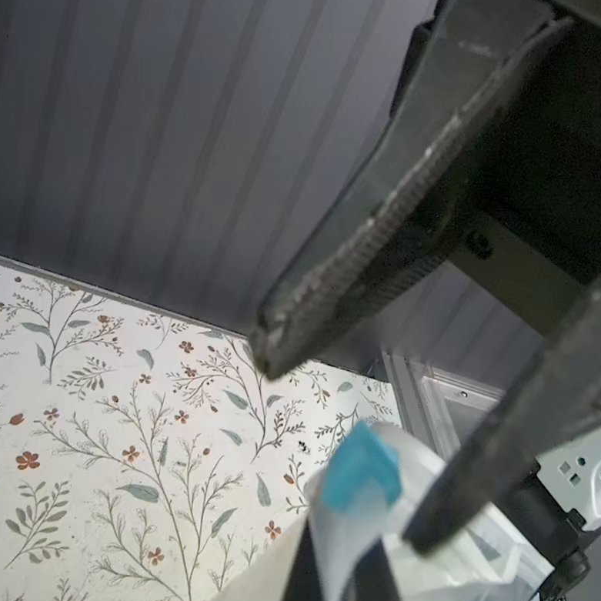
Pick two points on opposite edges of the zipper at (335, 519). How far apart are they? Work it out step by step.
True size ≈ 1.1 cm
Edge pixels: (313, 507), (374, 541)
Size in pixels = √((374 − 313)² + (541 − 507)²) = 70 px
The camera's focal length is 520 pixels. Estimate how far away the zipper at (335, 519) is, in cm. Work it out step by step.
Distance from the camera = focal length × true size / size in pixels = 520 × 1.1 / 70 = 8.2 cm
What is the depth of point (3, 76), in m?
0.55
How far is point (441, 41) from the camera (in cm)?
9.8
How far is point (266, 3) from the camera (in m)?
0.54
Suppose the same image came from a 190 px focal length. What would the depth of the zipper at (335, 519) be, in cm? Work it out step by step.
Distance from the camera = focal length × true size / size in pixels = 190 × 1.1 / 70 = 3.0 cm
